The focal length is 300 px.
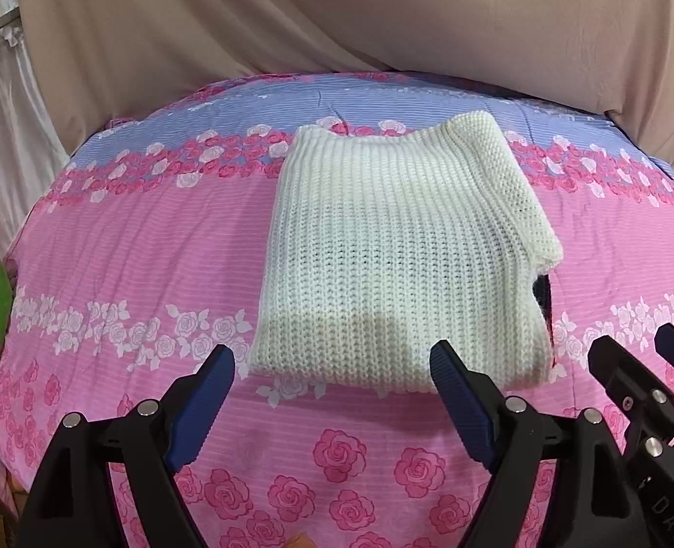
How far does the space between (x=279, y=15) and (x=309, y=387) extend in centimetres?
56.8

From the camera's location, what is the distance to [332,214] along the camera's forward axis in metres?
0.205

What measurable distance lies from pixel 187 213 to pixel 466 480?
1.219 ft

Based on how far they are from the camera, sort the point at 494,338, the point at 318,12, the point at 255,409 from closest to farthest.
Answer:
the point at 494,338 → the point at 255,409 → the point at 318,12

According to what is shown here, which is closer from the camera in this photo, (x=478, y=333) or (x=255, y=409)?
(x=478, y=333)

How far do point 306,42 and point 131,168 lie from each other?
1.271 feet

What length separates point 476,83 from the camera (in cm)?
45.0

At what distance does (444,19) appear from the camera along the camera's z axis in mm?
319

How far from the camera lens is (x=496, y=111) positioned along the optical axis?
38.3 centimetres

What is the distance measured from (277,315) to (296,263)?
1.39 inches

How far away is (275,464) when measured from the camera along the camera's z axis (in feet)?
0.584

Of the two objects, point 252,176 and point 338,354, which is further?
point 252,176

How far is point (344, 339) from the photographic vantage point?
174 mm

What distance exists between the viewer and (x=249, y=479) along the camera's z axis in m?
0.171

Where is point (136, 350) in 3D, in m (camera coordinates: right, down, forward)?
(-0.181, 0.071, 0.221)

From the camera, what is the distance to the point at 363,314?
0.177m

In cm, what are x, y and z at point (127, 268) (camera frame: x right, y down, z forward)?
(-22.6, -0.4, 26.7)

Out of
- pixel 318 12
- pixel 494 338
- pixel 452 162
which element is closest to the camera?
pixel 494 338

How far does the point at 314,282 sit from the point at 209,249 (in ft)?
0.495

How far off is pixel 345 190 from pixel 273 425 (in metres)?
0.182

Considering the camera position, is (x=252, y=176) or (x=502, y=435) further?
(x=252, y=176)

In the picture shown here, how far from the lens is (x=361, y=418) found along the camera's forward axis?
19.5 cm

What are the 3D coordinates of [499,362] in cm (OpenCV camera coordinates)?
(9.3, 5.1, 14.8)
